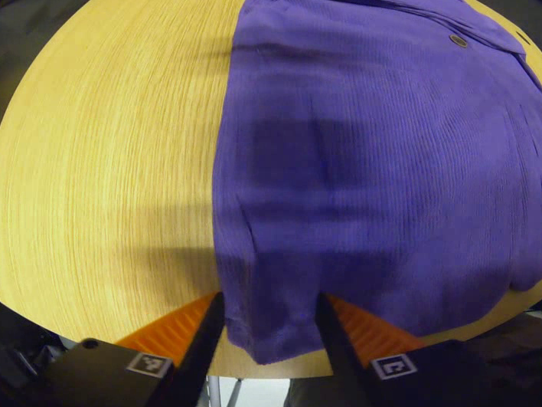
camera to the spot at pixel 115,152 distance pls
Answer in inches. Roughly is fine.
About 6 in.

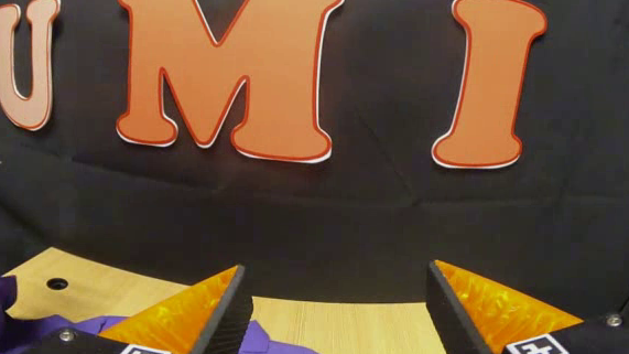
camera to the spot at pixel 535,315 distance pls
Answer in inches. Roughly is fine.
About 4 in.

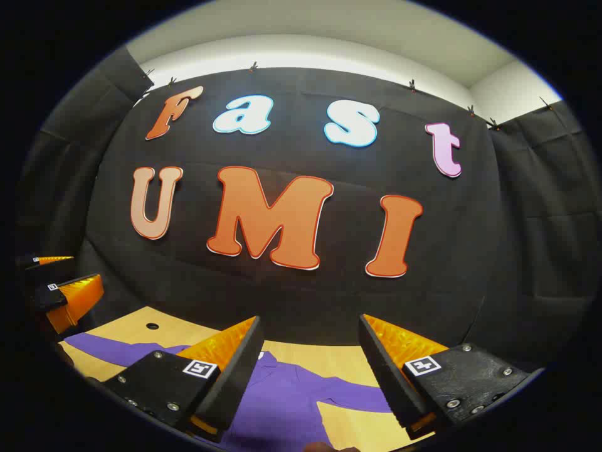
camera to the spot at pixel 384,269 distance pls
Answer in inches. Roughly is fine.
About 24 in.

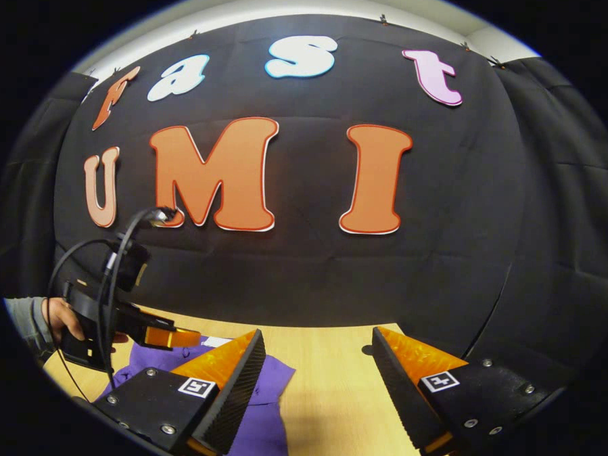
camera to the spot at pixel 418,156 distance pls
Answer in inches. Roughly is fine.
About 18 in.

